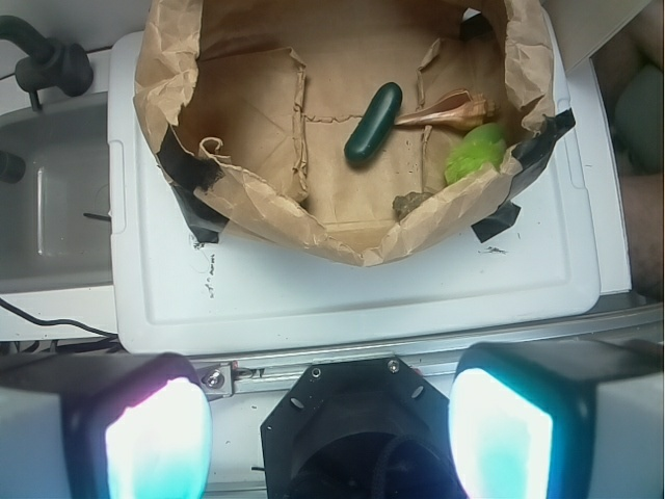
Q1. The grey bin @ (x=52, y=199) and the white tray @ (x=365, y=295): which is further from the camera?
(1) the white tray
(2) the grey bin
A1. 2

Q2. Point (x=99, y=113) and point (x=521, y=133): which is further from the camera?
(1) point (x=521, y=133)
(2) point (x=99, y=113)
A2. 2

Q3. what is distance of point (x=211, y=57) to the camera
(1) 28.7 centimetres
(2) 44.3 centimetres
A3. 1

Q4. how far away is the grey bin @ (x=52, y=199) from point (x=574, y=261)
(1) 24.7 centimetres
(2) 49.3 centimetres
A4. 2

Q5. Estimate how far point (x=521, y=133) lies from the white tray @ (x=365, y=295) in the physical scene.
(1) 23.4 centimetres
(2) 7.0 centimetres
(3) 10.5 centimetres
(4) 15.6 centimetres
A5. 4

